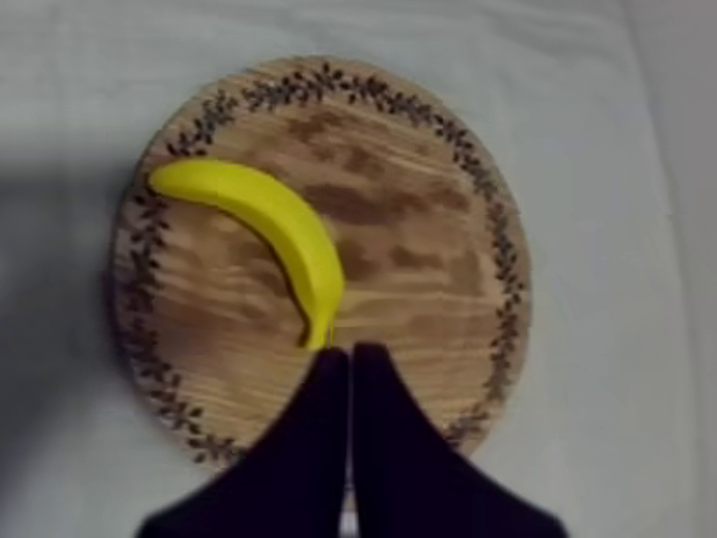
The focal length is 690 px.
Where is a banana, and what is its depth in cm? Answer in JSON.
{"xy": [225, 185], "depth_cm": 38.2}
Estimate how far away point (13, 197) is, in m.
0.353
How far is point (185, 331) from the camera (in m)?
0.383
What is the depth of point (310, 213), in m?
0.407
